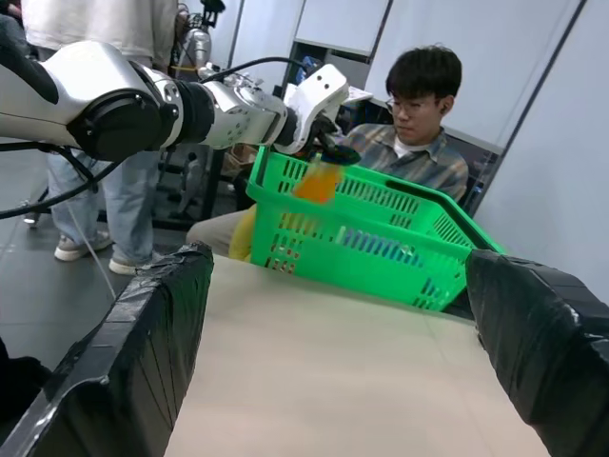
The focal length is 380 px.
Between the spot at pixel (447, 227) and the spot at pixel (419, 211), the one that lies farther from the camera is the spot at pixel (419, 211).
The distance from the camera to the spot at pixel (71, 249) is 141.8cm.
The spot at pixel (32, 74) is more remote from the camera than the spot at pixel (546, 374) by 16.7cm.
In this image, the depth of the spot at pixel (201, 321) is roughly 9.4cm.
The 3D distance between the spot at pixel (71, 249) and the spot at pixel (419, 211) comes to 128.4cm.
The spot at pixel (154, 288) appears at a camera distance of 7.1cm.
